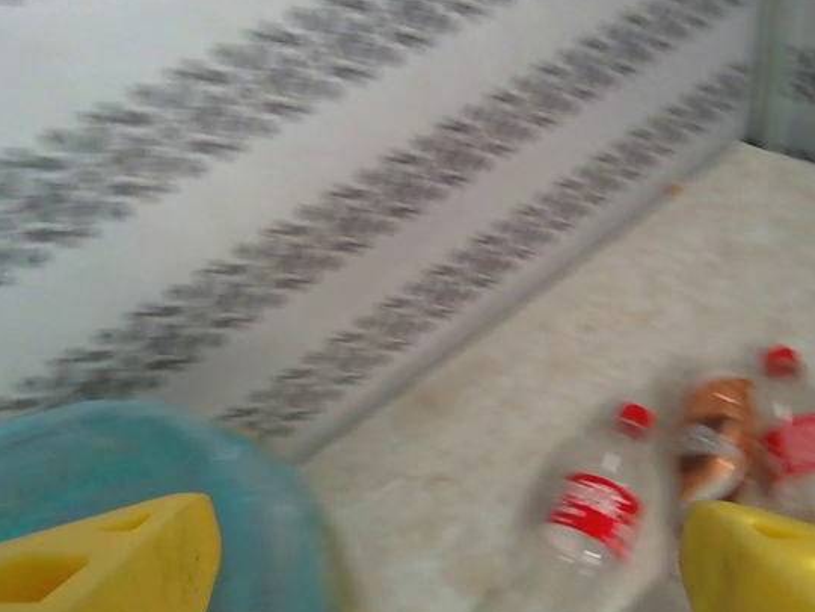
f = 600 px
<question>How big is the gap between the gripper tips and the red-labelled bottle at column 589, row 511?
Options: 190 millimetres | 366 millimetres | 706 millimetres</question>
<answer>366 millimetres</answer>
